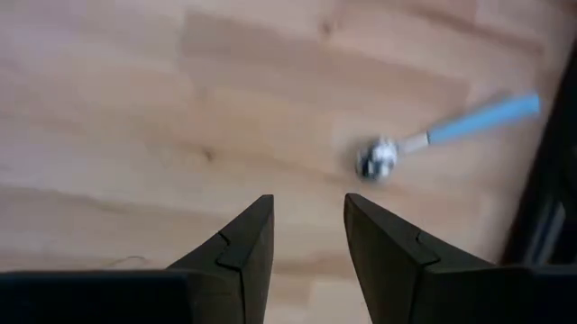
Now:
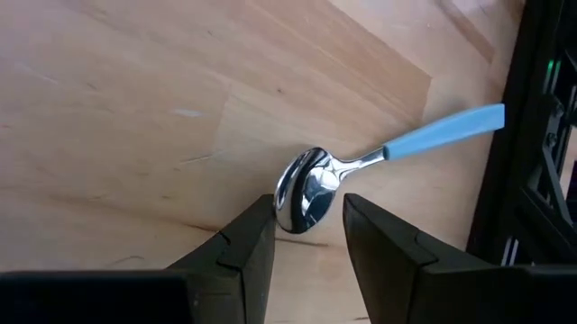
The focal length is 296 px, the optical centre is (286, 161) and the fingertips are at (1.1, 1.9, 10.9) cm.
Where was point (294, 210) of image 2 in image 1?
[366, 170]
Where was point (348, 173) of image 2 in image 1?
[403, 150]
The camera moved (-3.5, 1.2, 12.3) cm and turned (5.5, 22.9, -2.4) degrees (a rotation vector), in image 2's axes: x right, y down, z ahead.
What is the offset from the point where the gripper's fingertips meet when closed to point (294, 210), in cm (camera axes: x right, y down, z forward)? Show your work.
Match in image 1: (366, 170)
Lens distortion: small
Without the rotation = (366, 170) rotated by (-5.5, -22.9, 2.4) degrees = (245, 199)
Shift in x = 245 − 294 = -49 px
Pixels from centre = 245 − 286 = -41 px
Depth = (focal length × move right − pixels from centre × move ahead) / shift = (296 × (-3.5) − (-41) × 12.3) / (-49) = (-1036 − (-504.3)) / (-49) = -531.7 / (-49) = 10.9 cm
Right of the camera = (x − centre x) × depth / focal length = (294 − 286) × 10.9 / 296 = 0.3 cm
Down from the camera = (y − centre y) × depth / focal length = (210 − 161) × 10.9 / 296 = 1.8 cm
Offset = (right, down, depth) − fingertips = (0.3, 1.8, 10.9) − (1.1, 1.9, 10.9) = (-0.8, -0.1, 0.0) cm
Between the fingers? yes
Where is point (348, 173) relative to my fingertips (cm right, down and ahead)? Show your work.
Match in image 1: (403, 150)
Lens distortion: small
Without the rotation = (403, 150) rotated by (-5.5, -22.9, 2.4) degrees = (279, 181)
Shift in x = 279 − 348 = -69 px
Pixels from centre = 279 − 286 = -7 px
Depth = (focal length × move right − pixels from centre × move ahead) / shift = (296 × (-3.5) − (-7) × 12.3) / (-69) = (-1036 − (-86.1)) / (-69) = -949.9 / (-69) = 13.8 cm
Right of the camera = (x − centre x) × depth / focal length = (348 − 286) × 13.8 / 296 = 2.9 cm
Down from the camera = (y − centre y) × depth / focal length = (173 − 161) × 13.8 / 296 = 0.6 cm
Offset = (right, down, depth) − fingertips = (2.9, 0.6, 13.8) − (1.1, 1.9, 10.9) = (1.8, -1.3, 2.9) cm
Between the fingers? no
